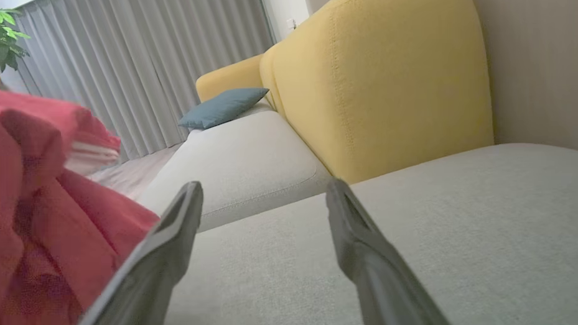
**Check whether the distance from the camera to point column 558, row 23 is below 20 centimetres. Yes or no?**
no

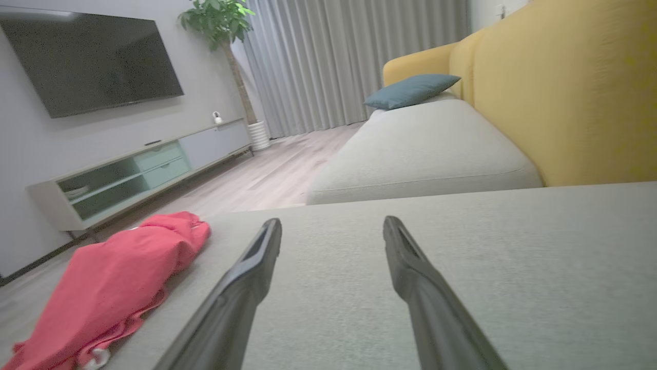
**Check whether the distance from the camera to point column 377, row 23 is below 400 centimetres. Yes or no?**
yes

